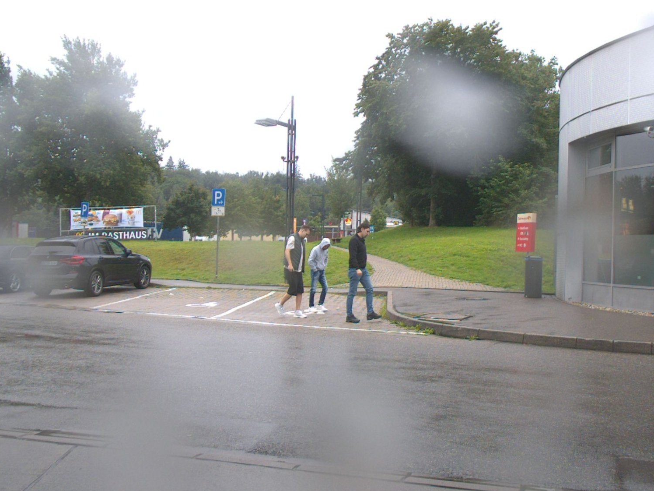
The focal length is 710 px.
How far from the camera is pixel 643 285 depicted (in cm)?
1438

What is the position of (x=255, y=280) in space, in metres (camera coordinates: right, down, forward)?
(-2.47, 1.15, 24.65)

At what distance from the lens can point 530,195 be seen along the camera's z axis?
40101 millimetres

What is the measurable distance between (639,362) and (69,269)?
15469 millimetres

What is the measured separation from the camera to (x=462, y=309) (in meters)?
14.2

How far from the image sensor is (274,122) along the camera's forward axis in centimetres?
2188

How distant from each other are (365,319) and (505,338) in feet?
11.8

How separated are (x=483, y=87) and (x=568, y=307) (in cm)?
3062

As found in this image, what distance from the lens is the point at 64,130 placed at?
59154 mm

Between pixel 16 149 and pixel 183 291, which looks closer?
pixel 183 291

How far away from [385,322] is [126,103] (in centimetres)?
5345

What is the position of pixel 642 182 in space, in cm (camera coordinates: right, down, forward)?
(979, -186, 2159)

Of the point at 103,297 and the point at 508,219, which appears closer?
the point at 103,297

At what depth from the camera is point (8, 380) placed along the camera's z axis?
7.79m

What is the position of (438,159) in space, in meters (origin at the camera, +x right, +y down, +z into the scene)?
(6.97, -5.15, 44.01)

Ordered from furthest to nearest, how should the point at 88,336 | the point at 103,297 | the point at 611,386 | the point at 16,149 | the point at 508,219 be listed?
the point at 16,149 > the point at 508,219 > the point at 103,297 > the point at 88,336 > the point at 611,386

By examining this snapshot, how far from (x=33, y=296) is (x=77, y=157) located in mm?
35019

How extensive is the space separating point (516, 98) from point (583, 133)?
2695 cm

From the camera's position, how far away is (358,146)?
43.7m

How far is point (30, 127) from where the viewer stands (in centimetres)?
5316

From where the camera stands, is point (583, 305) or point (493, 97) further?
point (493, 97)

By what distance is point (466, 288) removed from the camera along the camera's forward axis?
19302 mm

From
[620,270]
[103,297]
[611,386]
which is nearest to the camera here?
[611,386]
